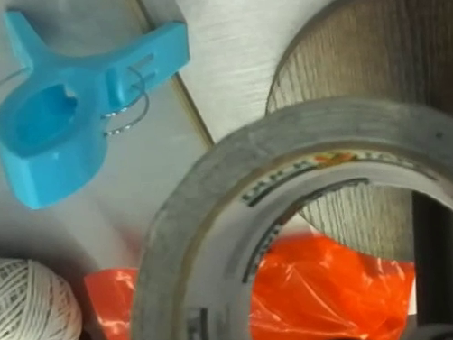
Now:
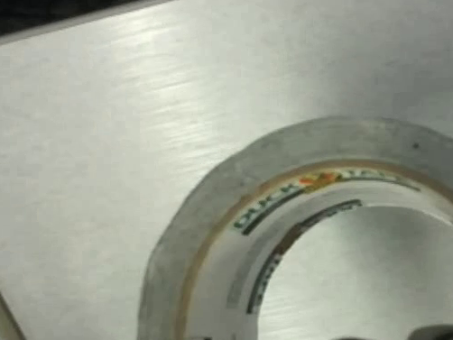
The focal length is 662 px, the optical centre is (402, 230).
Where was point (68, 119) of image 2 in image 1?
out of view
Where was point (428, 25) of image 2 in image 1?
out of view
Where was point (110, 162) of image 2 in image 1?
out of view
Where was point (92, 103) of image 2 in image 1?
out of view
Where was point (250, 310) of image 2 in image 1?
moved
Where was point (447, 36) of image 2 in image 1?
out of view
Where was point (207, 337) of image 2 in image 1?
moved
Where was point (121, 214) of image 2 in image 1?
out of view
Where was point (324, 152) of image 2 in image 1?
moved
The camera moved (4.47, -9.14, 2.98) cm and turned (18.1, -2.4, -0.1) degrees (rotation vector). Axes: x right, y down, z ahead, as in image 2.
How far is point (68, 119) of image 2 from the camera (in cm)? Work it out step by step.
Same point in image 1: out of view, so can't triangulate
Estimated depth ≈ 25.0 cm
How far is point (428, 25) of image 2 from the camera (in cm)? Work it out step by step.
Same point in image 1: out of view, so can't triangulate
Estimated depth ≈ 23.4 cm
